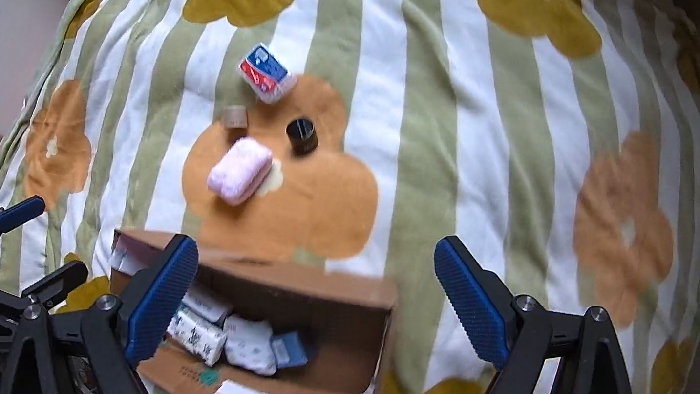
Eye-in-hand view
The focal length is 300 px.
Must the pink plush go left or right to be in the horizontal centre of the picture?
right
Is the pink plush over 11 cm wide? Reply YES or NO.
NO
